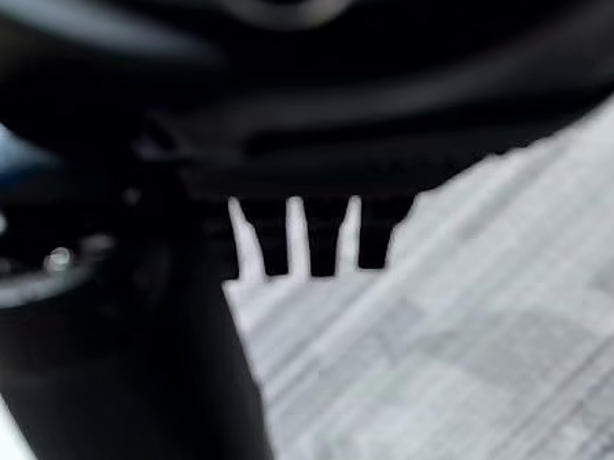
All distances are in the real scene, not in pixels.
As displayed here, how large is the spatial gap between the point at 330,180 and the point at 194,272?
28 mm

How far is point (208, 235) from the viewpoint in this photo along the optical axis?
0.076 meters

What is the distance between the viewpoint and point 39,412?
6.2cm

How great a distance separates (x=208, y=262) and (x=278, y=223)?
0.036m

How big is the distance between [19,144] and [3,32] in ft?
0.052

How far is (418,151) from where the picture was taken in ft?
0.223

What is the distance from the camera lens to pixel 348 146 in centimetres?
6.8

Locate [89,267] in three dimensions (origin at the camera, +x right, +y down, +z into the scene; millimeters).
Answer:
(-30, 5, 58)

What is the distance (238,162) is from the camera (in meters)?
0.067

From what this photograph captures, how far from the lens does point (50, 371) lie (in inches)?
2.28

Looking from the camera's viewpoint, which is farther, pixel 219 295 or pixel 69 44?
pixel 219 295

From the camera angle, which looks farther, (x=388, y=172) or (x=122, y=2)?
(x=388, y=172)

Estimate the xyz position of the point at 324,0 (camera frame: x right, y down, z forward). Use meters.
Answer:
(0.002, -0.026, 0.051)

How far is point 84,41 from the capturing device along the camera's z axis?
4.7cm

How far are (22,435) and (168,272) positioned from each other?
3.7 cm

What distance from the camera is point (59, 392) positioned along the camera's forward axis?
0.196 feet

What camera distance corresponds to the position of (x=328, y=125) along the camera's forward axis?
65mm

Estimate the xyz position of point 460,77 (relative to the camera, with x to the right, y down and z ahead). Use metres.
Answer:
(0.022, -0.021, 0.060)
